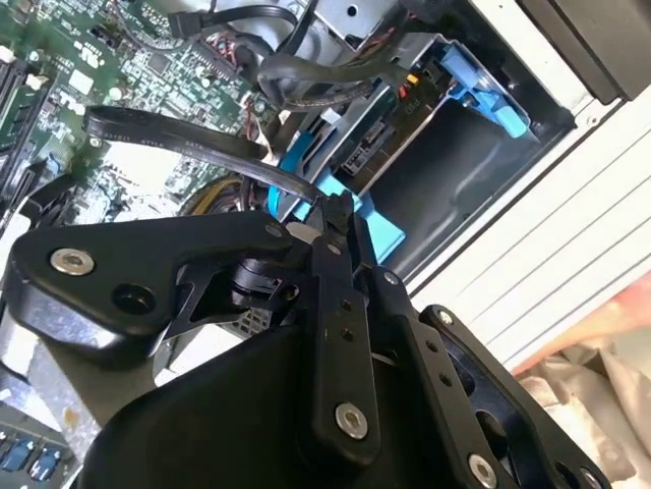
does the camera sit more than 60 centimetres from the surface at (37, 146)
Yes or no?
Answer:
no
What's the depth of the surface at (23, 469) in this frame? No need to be exact. Spell it out.
Answer:
thirty centimetres
please estimate depth for the surface at (171, 388)
No need to be exact. Spell it out.
Answer:
six centimetres
Estimate depth: the surface at (192, 143). No need to be exact. Spell it out.
Answer:
fourteen centimetres
Estimate the depth separation of the surface at (374, 71) relative to the surface at (297, 431). No need to be exact. Spell it out.
Answer:
eight centimetres
Let me know whether the surface at (441, 188) is farther from the camera than 10 centimetres. Yes or no?
Answer:
yes
Checking: how far is the surface at (23, 469) from the surface at (192, 143)? No need to be exact. Spell it out.
Answer:
thirty-one centimetres
